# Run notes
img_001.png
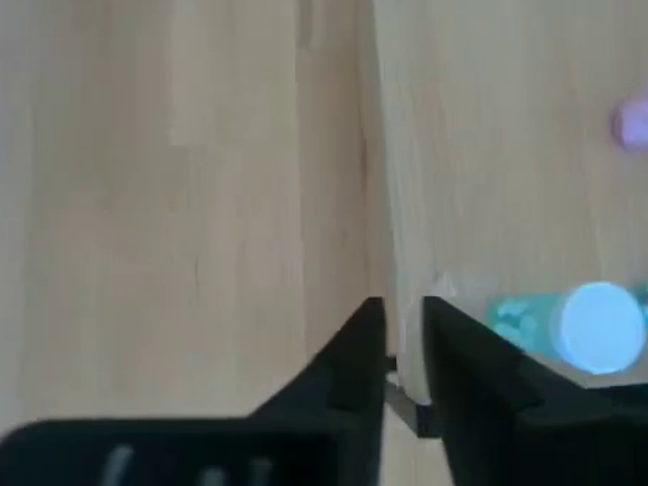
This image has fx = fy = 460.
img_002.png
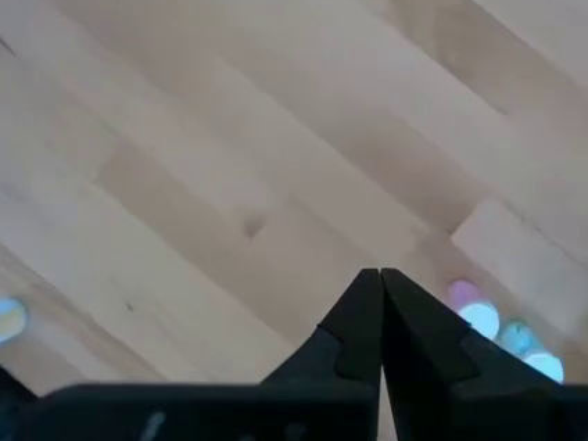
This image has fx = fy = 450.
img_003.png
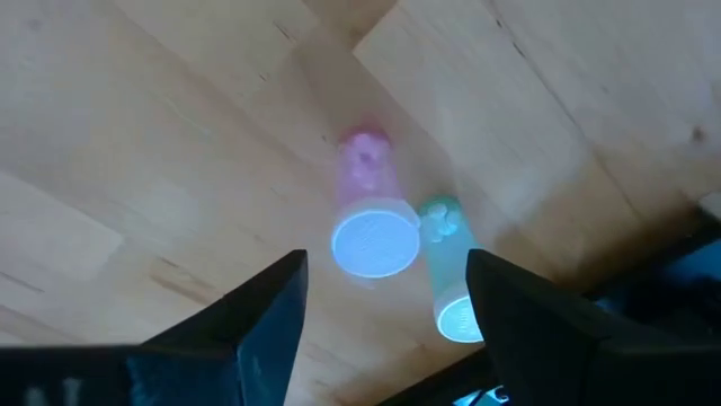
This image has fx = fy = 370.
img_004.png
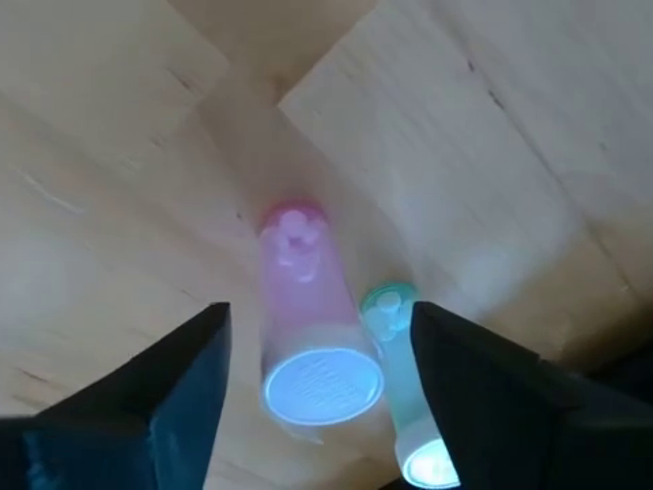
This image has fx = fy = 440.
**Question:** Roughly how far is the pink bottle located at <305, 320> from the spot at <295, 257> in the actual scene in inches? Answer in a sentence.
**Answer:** Going straight from the pink bottle located at <305, 320> to the spot at <295, 257> covers 1.1 inches.

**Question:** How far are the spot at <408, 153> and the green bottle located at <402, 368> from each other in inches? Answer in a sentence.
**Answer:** The estimated distance from the green bottle located at <402, 368> to the spot at <408, 153> is 2.7 inches.

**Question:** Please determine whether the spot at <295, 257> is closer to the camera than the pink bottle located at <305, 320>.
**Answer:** No.

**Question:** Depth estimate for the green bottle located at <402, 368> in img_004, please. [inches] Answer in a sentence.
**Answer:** Relative to the camera, the green bottle located at <402, 368> in img_004 sits at a depth of 5.7 inches.

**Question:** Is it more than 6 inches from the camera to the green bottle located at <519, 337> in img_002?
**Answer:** Yes.

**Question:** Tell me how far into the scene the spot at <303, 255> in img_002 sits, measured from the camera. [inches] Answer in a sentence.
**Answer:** The distance from the camera to the spot at <303, 255> in img_002 is 14.2 inches.

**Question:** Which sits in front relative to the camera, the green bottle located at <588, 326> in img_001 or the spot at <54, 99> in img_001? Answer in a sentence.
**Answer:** Looking at the green bottle located at <588, 326> in img_001 and the spot at <54, 99> in img_001, what sits nearer the lens is the green bottle located at <588, 326> in img_001.

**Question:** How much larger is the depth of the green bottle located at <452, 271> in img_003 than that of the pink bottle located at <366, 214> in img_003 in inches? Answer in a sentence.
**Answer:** Subtracting the depth of the pink bottle located at <366, 214> in img_003 from that of the green bottle located at <452, 271> in img_003 gives 1.3 inches.

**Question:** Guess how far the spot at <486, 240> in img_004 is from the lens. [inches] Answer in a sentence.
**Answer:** Along the camera's viewing axis, the spot at <486, 240> in img_004 is 6.6 inches out.

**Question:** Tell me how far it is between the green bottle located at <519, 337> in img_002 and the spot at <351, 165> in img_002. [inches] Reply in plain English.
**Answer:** Straight-line distance, the green bottle located at <519, 337> in img_002 to the spot at <351, 165> in img_002: 7.0 inches.

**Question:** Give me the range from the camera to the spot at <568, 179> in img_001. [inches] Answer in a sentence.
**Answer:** The distance between the lens and the spot at <568, 179> in img_001 is 7.9 inches.

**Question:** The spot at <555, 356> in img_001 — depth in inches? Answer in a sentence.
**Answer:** The camera is separated from the spot at <555, 356> in img_001 by 5.6 inches.

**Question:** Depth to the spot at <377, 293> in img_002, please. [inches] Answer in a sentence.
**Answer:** The picture puts the spot at <377, 293> in img_002 at a depth of 3.4 inches.

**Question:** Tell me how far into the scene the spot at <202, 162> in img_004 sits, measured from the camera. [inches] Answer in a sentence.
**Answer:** The z-distance from the camera to the spot at <202, 162> in img_004 is 5.2 inches.

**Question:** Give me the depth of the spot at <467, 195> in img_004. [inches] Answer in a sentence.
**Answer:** The spot at <467, 195> in img_004 has a depth from the camera of 6.1 inches.

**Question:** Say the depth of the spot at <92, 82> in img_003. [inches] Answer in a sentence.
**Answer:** From where the picture was taken, the spot at <92, 82> in img_003 is about 5.7 inches away.

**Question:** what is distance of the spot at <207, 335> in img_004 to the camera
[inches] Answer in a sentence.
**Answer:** Relative to the camera, the spot at <207, 335> in img_004 sits at a depth of 3.1 inches.

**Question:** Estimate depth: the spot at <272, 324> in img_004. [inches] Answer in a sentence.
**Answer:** Looking through the camera, the spot at <272, 324> in img_004 is about 4.2 inches away.

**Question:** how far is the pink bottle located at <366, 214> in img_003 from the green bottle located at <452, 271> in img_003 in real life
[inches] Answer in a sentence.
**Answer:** The distance separating the green bottle located at <452, 271> in img_003 and the pink bottle located at <366, 214> in img_003 is roughly 2.1 inches.

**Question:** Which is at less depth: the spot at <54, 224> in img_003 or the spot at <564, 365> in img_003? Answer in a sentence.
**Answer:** Looking at the spot at <54, 224> in img_003 and the spot at <564, 365> in img_003, the camera sits closer to the spot at <564, 365> in img_003.

